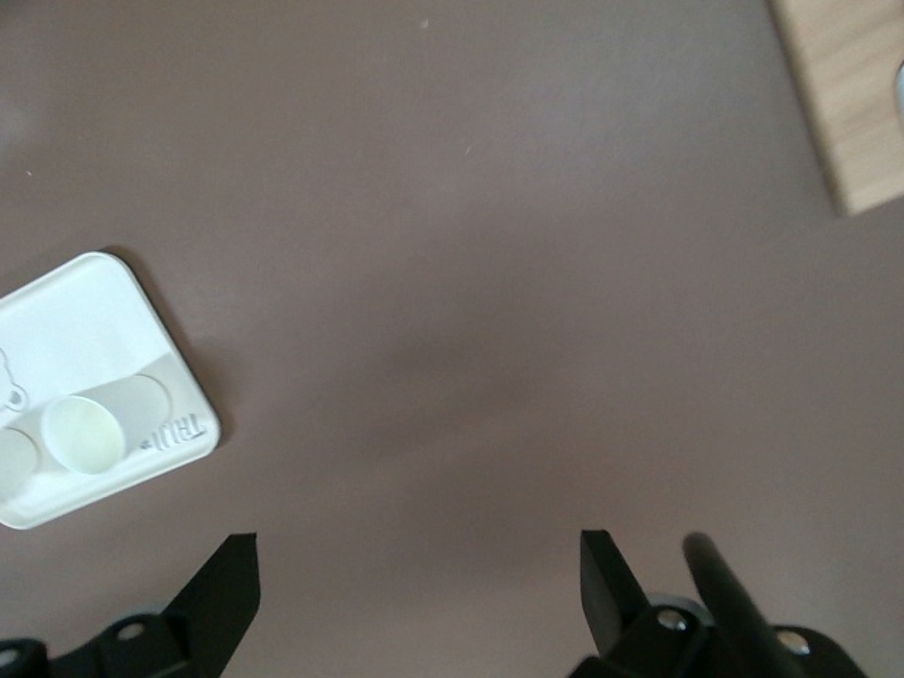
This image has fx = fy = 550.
1. Lateral offset, tool tip to the cup @ 92,427 in metres? Leave out the unit. Use signs: + is right.
-0.31
2. Please estimate how far the cup @ 92,427 lies ahead of the gripper tips along its pointing axis. Answer in metres. Leave out the unit.
0.32
